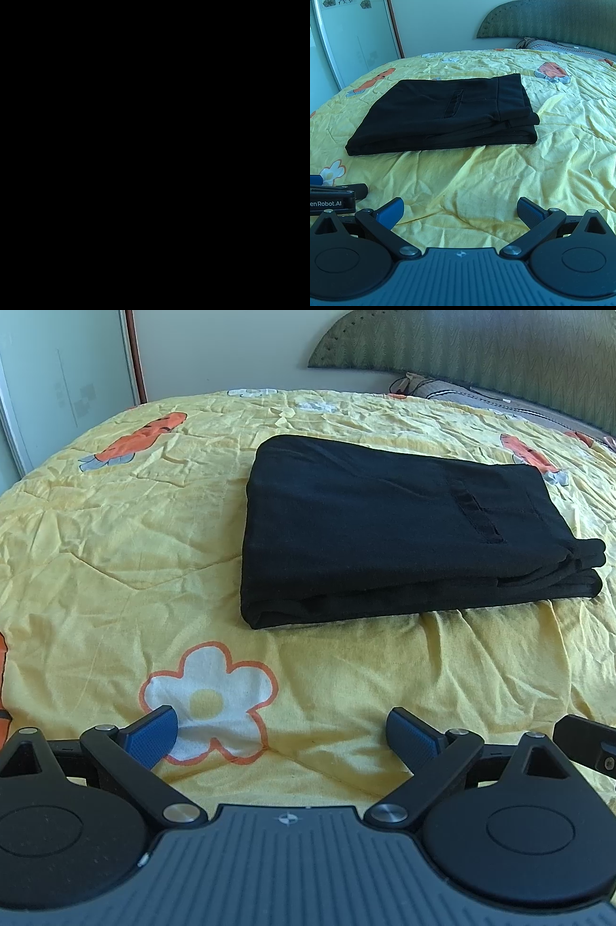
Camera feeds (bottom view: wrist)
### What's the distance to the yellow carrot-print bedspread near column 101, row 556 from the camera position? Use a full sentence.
In camera coordinates, the yellow carrot-print bedspread near column 101, row 556 has a depth of 23.4 centimeters.

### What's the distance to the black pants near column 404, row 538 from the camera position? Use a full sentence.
In camera coordinates, the black pants near column 404, row 538 has a depth of 20.9 centimeters.

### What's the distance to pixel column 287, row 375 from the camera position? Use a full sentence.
In camera coordinates, pixel column 287, row 375 has a depth of 121.6 centimeters.

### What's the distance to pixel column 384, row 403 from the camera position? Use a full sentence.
In camera coordinates, pixel column 384, row 403 has a depth of 58.2 centimeters.

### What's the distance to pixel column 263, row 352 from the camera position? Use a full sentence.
In camera coordinates, pixel column 263, row 352 has a depth of 113.9 centimeters.

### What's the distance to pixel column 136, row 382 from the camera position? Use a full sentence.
In camera coordinates, pixel column 136, row 382 has a depth of 116.9 centimeters.

